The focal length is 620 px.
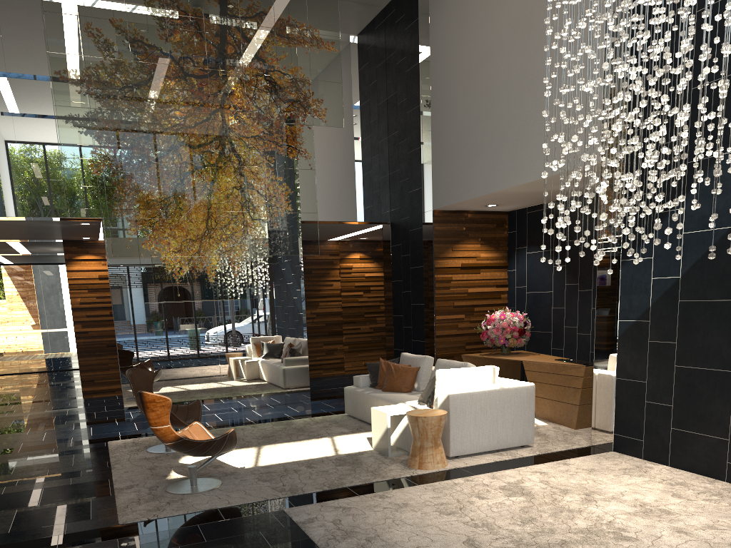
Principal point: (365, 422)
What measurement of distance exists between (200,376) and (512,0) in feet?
20.2

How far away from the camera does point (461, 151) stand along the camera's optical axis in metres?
7.96

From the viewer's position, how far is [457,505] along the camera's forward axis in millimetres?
4756

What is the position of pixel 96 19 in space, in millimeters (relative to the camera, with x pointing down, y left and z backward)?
(-4660, 3121, -7128)

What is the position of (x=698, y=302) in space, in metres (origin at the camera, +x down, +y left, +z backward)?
(-0.99, -2.77, -5.11)

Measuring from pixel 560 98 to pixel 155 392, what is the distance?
21.0 feet

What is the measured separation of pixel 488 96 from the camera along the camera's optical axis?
7.33 meters

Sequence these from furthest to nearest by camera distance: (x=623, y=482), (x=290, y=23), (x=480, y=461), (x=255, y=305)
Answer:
(x=255, y=305) → (x=290, y=23) → (x=480, y=461) → (x=623, y=482)

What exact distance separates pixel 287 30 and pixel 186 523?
6.76m

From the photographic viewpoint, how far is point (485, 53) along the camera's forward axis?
7.29 meters

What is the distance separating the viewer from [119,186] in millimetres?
7514

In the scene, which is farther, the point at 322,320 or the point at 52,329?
the point at 52,329

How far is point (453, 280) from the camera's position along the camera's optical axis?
29.8ft

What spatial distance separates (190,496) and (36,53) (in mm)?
6388

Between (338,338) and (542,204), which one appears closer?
(542,204)

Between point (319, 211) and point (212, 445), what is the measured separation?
5.48 m

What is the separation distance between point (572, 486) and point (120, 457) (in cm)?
468

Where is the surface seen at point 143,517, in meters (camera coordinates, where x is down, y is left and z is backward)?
(0.74, 1.72, -4.75)

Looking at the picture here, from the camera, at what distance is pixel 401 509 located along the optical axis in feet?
15.4

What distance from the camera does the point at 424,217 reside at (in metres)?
9.00

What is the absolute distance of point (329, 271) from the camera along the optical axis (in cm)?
1274

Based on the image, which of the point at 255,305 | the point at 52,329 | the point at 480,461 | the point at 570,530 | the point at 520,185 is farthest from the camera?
the point at 52,329

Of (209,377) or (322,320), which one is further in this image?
(322,320)
